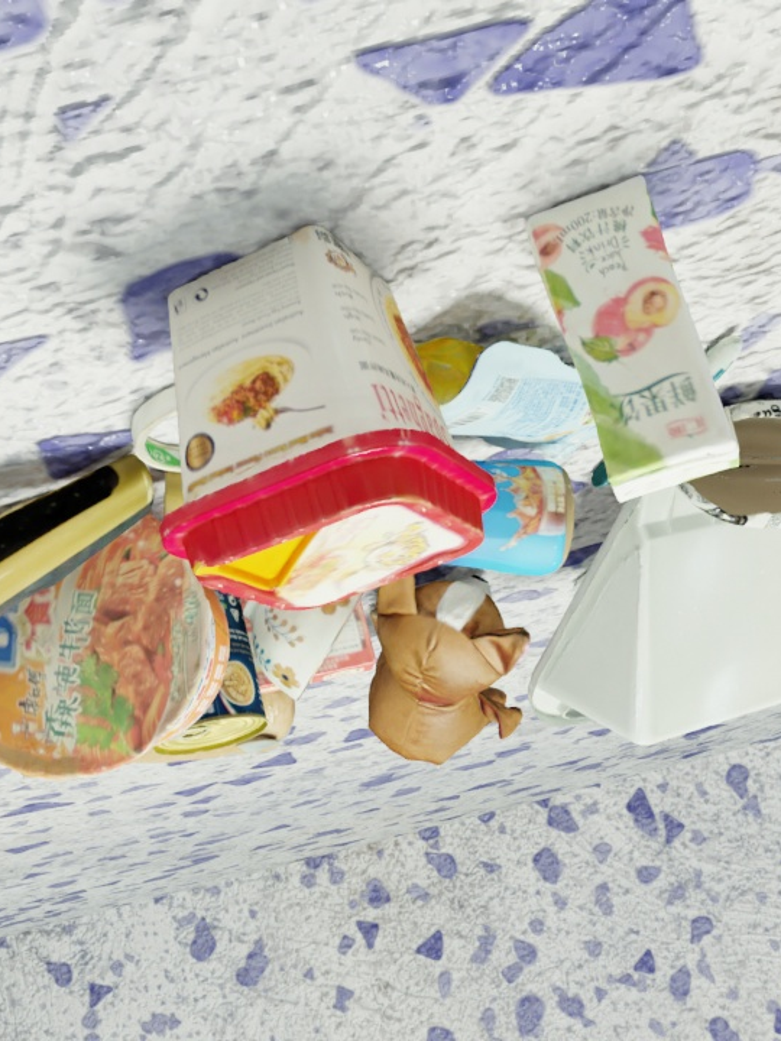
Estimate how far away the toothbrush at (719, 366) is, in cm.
78.9
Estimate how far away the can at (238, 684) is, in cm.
86.1
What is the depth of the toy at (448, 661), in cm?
102.2
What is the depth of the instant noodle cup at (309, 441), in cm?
54.2
